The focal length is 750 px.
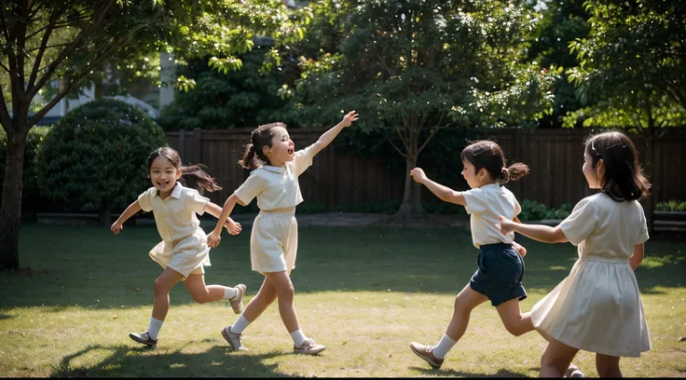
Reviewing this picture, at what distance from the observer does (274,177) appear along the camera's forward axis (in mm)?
5324

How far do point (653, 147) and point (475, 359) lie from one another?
1048cm

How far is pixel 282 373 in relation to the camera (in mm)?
4660

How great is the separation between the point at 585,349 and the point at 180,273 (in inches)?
114

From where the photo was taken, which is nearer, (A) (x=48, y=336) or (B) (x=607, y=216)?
(B) (x=607, y=216)

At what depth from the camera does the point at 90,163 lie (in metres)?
14.6

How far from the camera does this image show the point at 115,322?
6316mm

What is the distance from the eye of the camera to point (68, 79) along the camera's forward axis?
9.64 meters

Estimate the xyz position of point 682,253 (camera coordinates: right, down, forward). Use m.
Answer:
(5.19, 0.98, 11.49)

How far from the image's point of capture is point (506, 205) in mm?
4809

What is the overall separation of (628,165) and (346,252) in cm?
779

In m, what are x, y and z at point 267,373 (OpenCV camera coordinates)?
(-0.46, 1.14, 4.64)

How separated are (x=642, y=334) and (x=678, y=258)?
7615 mm

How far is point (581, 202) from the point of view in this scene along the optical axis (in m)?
4.30

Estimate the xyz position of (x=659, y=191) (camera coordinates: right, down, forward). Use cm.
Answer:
(698, 3, 1659)

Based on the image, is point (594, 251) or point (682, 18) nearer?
point (594, 251)

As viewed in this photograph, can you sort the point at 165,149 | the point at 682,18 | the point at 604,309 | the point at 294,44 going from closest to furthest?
the point at 604,309
the point at 165,149
the point at 682,18
the point at 294,44

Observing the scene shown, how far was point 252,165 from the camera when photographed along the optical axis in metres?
5.65

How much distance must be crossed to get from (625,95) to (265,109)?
11359mm

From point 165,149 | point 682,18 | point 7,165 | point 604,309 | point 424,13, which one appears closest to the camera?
point 604,309

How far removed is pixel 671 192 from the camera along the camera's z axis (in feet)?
54.5

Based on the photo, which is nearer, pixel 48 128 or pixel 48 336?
pixel 48 336

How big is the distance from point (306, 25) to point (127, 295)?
9.63 m
